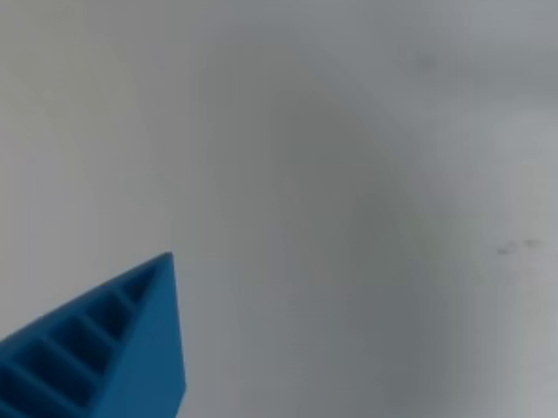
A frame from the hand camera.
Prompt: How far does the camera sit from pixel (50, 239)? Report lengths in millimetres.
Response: 370 millimetres.

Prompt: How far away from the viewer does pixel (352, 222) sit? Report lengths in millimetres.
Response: 357 millimetres.

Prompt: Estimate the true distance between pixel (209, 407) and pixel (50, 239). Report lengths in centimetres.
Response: 7.6 centimetres.

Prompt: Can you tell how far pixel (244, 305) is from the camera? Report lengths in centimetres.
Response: 37.2 centimetres.

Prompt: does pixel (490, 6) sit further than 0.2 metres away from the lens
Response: Yes.

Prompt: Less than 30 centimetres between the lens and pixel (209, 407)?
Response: No.

